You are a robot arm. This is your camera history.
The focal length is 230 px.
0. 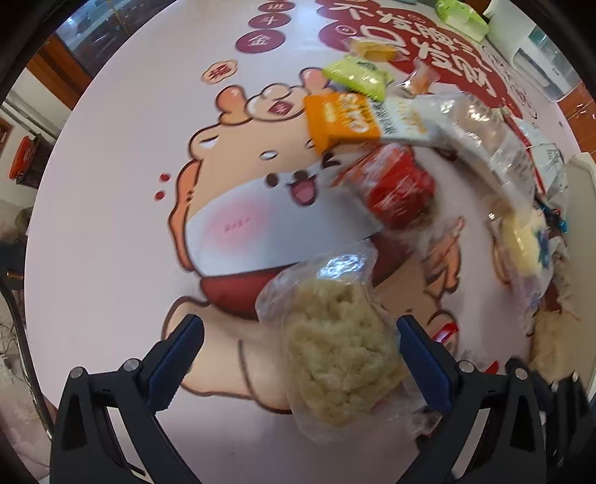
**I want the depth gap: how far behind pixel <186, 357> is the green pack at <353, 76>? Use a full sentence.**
Measured from the camera, the green pack at <353, 76> sits behind pixel <186, 357> by 0.038 m.

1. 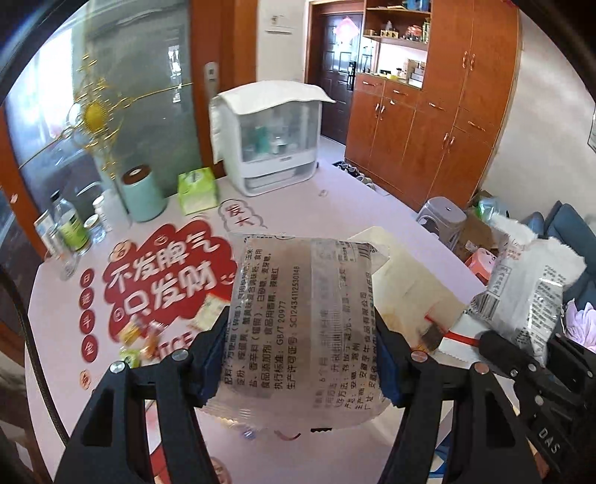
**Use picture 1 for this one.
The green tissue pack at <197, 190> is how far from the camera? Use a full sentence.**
The distance from the camera to the green tissue pack at <197, 190> is 0.528 m.

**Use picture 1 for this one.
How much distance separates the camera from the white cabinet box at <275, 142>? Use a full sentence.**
Looking through the camera, the white cabinet box at <275, 142> is about 0.544 m away.

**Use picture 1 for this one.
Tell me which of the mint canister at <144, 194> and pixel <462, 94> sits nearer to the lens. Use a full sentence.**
Of the mint canister at <144, 194> and pixel <462, 94>, the lower depth value goes to the mint canister at <144, 194>.

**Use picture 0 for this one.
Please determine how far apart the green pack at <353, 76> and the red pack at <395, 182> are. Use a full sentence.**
A straight line from the green pack at <353, 76> to the red pack at <395, 182> would be 0.089 m long.

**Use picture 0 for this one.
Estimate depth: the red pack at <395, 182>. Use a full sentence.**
From where the picture was taken, the red pack at <395, 182> is about 0.110 m away.

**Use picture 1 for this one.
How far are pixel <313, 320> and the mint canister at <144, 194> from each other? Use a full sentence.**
The straight-line distance between pixel <313, 320> and the mint canister at <144, 194> is 0.587 m.

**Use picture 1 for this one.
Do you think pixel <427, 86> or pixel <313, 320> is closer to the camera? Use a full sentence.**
When pixel <427, 86> and pixel <313, 320> are compared by distance to the camera, the closer is pixel <313, 320>.

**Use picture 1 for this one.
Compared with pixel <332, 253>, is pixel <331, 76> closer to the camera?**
no

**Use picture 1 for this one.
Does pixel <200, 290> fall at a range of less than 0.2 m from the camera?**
no

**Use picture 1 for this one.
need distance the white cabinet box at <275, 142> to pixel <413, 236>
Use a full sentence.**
The white cabinet box at <275, 142> and pixel <413, 236> are 0.431 m apart.

